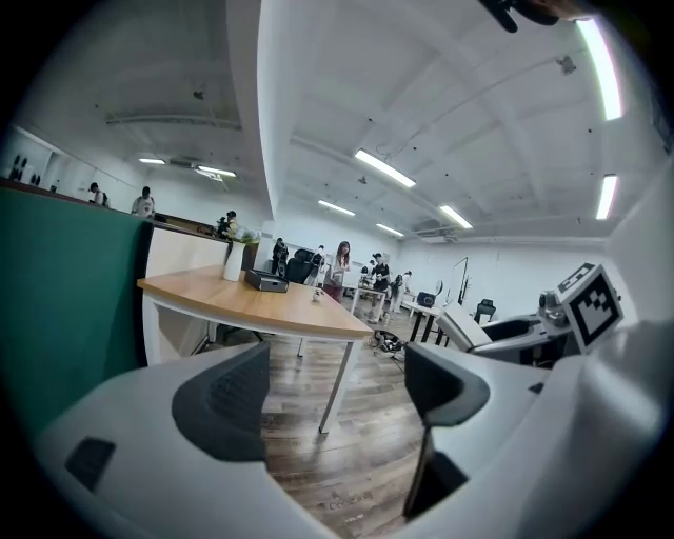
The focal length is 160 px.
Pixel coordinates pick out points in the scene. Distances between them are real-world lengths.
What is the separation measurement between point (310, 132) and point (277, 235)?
11.368 feet

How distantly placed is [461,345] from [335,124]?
11.764ft

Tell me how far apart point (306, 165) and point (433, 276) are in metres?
5.272

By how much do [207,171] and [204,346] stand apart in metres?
4.983

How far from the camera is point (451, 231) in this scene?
459.9 cm

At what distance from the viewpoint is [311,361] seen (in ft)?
4.838

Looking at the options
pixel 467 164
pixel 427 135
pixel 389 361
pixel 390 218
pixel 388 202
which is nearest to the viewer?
pixel 389 361

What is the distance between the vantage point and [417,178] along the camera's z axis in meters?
3.391

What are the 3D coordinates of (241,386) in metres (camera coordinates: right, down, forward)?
(-0.054, 0.066, 0.069)

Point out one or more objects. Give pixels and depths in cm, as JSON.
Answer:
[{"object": "dark box", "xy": [265, 279], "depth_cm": 87.4}]

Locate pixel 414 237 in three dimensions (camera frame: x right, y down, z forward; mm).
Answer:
(3057, -1299, 6076)

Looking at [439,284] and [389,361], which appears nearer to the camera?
[389,361]

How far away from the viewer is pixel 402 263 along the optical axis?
20.271 feet

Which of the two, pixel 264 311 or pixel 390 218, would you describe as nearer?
pixel 264 311

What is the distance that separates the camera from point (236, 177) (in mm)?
4146

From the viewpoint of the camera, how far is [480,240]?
3.935 meters

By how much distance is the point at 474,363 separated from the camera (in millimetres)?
62

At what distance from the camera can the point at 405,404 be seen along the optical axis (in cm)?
105.3
